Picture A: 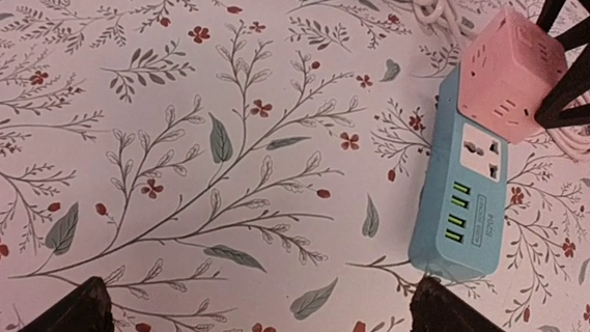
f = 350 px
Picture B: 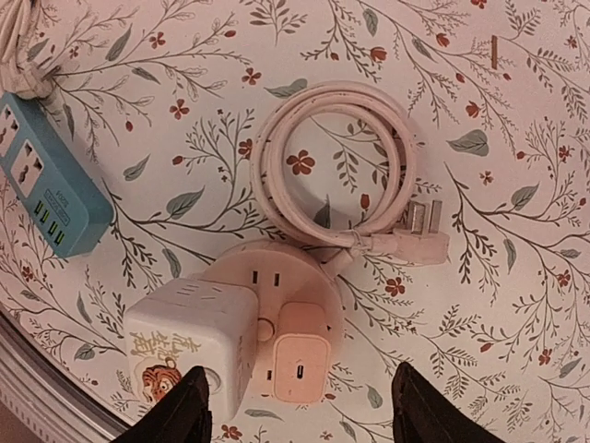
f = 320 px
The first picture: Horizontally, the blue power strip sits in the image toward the right.
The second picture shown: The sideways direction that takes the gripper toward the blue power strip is left.
